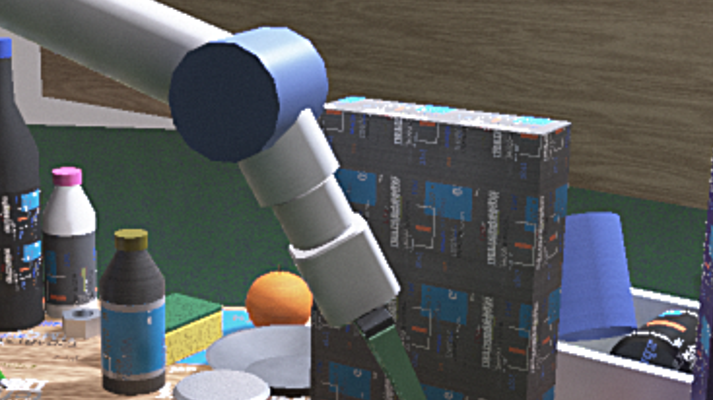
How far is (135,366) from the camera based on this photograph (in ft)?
3.883

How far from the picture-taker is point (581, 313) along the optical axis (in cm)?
117.4

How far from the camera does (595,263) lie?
1.183 meters

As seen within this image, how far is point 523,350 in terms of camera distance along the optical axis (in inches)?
38.32

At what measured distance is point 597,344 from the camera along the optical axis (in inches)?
51.83

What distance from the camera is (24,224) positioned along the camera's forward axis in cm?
132.5

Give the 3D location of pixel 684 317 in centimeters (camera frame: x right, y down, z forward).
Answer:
(29.5, 10.6, 119.4)

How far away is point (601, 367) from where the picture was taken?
1.107 metres

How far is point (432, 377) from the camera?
101.8 centimetres

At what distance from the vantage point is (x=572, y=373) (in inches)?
44.27
